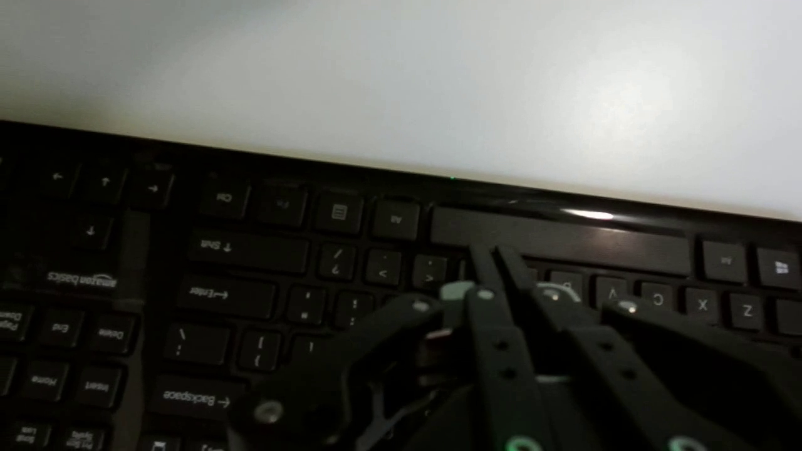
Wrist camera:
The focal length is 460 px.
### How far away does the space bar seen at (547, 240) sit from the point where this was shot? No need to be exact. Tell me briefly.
194 mm or so.

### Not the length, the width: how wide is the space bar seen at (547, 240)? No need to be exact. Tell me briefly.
About 16 mm, judging by the image.

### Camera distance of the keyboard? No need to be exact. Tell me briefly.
Approximately 184 mm.

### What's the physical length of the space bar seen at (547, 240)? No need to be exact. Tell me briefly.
I'd say 110 mm.

